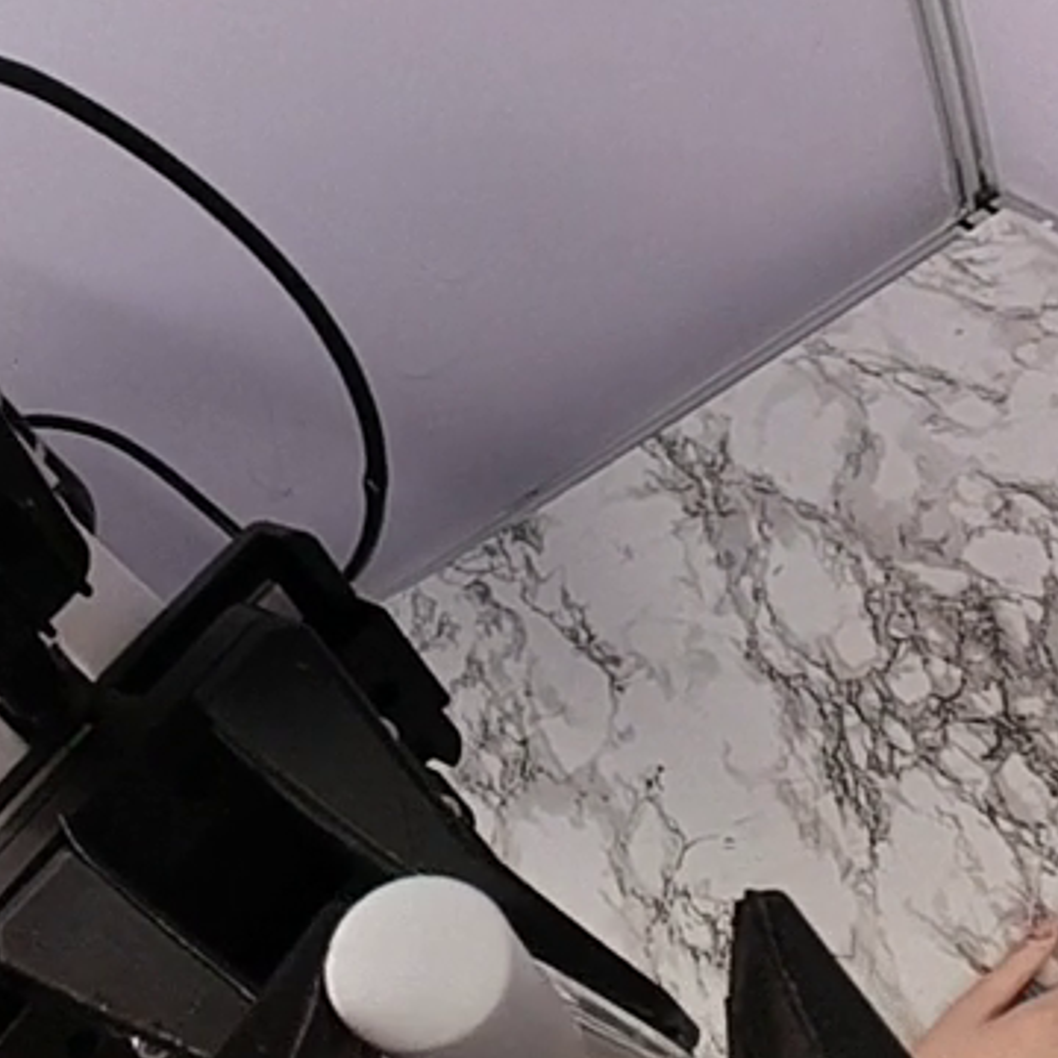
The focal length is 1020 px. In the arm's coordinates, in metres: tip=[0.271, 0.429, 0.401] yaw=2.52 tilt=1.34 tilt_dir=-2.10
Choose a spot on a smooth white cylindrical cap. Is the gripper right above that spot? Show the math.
Smooth white cylindrical cap: at (430, 971)
Where the gripper would land: (584, 970)
Gap right in the image: about 0.000 m
Gap up in the image: about -0.011 m
Image right, in the arm's axes = (cos(yaw), sin(yaw)) = (cos(2.52), sin(2.52)) = (-0.813, 0.582)
Image up, in the arm's axes = (-sin(yaw), cos(yaw)) = (-0.582, -0.813)
Move = gap right * image right + gap up * image up = 0.000 * (-0.813, 0.582) + (-0.011) * (-0.582, -0.813) = (0.006, 0.009) m
Target = tip + move = (0.271, 0.429) + (0.006, 0.009) = (0.277, 0.438) m
Length of the move = sqrt(0.006^2 + 0.009^2) = 0.011 m
Lined up (within 0.02 m)? 0.011 < 0.02, so yes
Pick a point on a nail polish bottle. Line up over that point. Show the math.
Nail polish bottle: at (495, 1041)
Where the gripper would land: (584, 970)
Gap right in the image: about 0.002 m
Gap up in the image: about -0.016 m
Image right, in the arm's axes = (cos(yaw), sin(yaw)) = (cos(2.52), sin(2.52)) = (-0.813, 0.582)
Image up, in the arm's axes = (-sin(yaw), cos(yaw)) = (-0.582, -0.813)
Move = gap right * image right + gap up * image up = 0.002 * (-0.813, 0.582) + (-0.016) * (-0.582, -0.813) = (0.008, 0.014) m
Target = tip + move = (0.271, 0.429) + (0.008, 0.014) = (0.279, 0.443) m
Length of the move = sqrt(0.008^2 + 0.014^2) = 0.016 m
Lined up already (within 0.02 m)? 0.016 < 0.02, so yes
